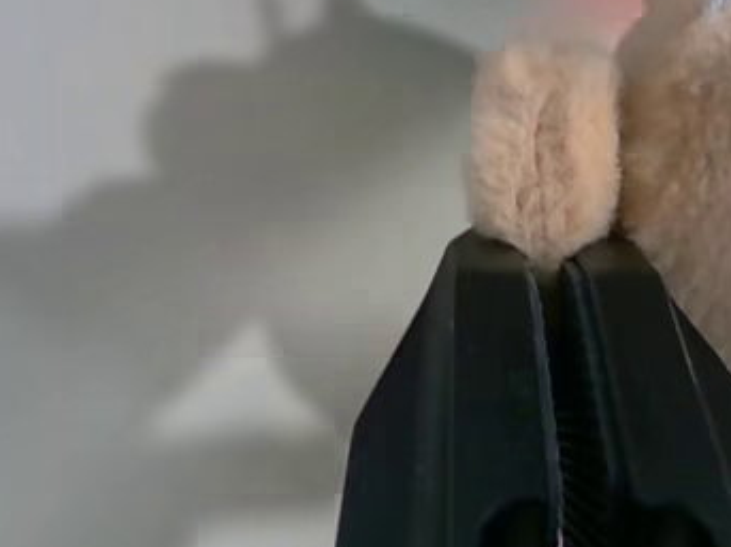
### Of point 591,396 and point 486,96, which is a longer way from the camera?
I think point 486,96.

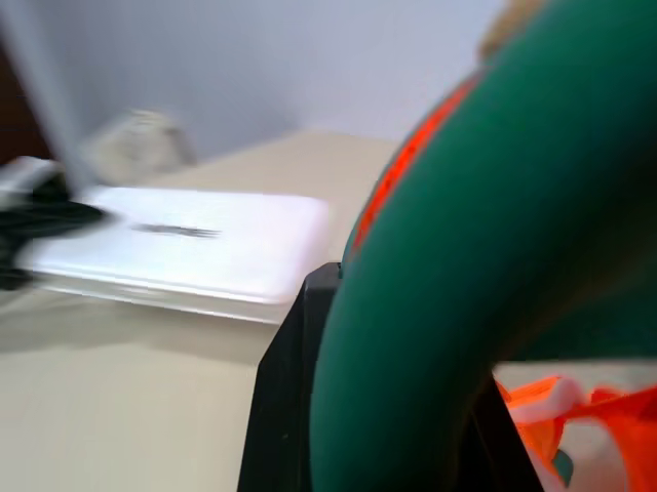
### Of point 640,264 and point 303,294, which is a longer way from the camera?
I think point 303,294.

